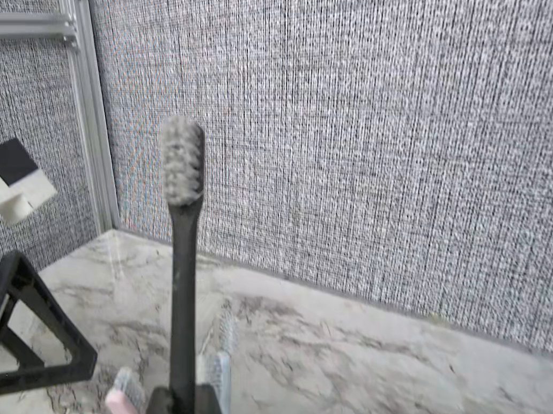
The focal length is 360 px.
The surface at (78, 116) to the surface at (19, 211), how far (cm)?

52.8 centimeters

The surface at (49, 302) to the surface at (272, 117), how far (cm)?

43.9 centimeters

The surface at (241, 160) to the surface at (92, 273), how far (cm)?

33.1 centimeters

